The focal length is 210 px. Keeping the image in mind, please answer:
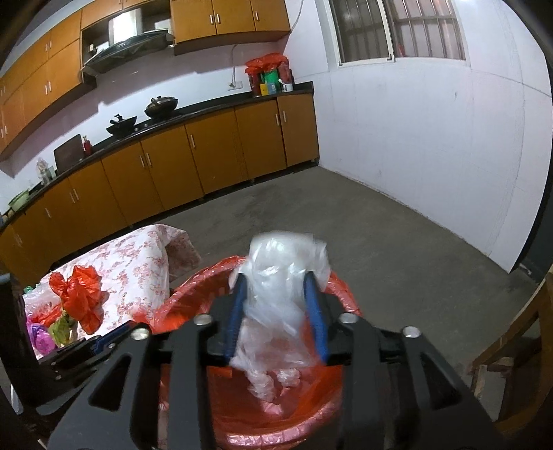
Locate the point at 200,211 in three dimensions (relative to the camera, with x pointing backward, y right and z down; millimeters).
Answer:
(-1675, -620, -113)

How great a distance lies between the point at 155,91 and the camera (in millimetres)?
1550

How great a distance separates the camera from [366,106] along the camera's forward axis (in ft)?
4.10

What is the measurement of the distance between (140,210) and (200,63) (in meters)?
1.56

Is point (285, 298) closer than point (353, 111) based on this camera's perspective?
Yes

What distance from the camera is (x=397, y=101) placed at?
1005 mm

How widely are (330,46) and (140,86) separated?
5.943 ft

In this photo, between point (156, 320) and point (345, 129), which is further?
point (345, 129)

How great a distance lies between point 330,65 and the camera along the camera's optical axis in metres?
1.35

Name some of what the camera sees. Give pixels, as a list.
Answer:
- blurred clear plastic bag (286,262)
- purple bag (41,338)

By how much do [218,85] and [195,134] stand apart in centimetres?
79.3

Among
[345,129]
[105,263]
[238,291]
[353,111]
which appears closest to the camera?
[238,291]

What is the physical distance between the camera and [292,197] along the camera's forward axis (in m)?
1.61

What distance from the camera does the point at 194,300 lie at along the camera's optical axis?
30.7 centimetres

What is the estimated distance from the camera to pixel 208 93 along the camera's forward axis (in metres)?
1.80

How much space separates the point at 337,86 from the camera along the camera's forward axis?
139.6 cm

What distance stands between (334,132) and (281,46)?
48.23 inches

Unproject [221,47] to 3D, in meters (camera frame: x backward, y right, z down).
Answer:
(-1.593, -0.571, -1.843)
